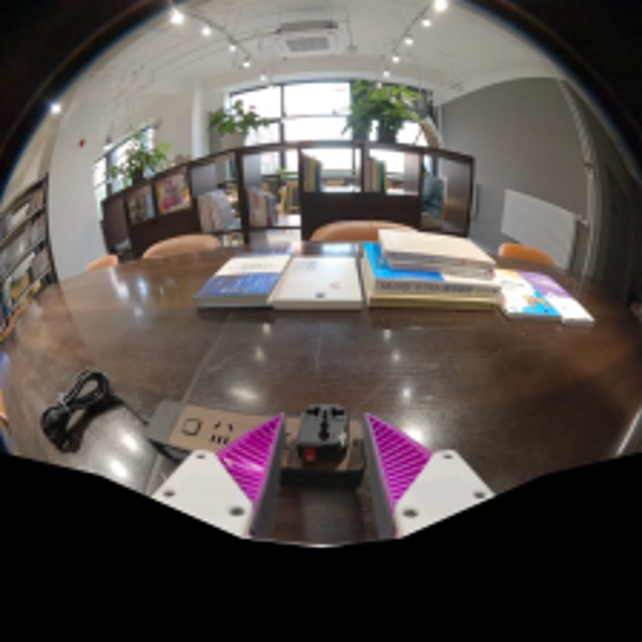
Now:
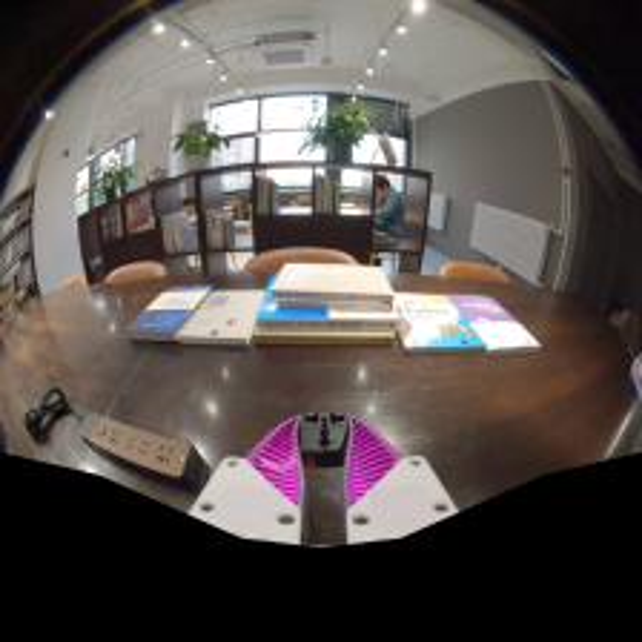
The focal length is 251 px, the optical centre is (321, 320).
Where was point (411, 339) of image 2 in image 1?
[510, 306]
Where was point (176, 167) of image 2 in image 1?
[199, 154]
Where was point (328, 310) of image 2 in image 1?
[440, 274]
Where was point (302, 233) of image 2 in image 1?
[351, 211]
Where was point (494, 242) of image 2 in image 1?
[525, 229]
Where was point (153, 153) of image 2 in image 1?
[174, 141]
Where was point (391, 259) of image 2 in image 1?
hidden
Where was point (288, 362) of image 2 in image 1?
[413, 325]
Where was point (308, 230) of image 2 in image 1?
[355, 209]
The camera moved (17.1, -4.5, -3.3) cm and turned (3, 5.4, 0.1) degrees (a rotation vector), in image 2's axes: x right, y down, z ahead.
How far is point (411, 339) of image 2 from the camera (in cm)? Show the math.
Match in image 1: (510, 306)
Lens distortion: too large to triangulate
Depth by eye ≈ 48.4 cm
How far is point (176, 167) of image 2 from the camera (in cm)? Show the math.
Match in image 1: (199, 154)
Lens distortion: too large to triangulate
Depth by eye ≈ 451.7 cm
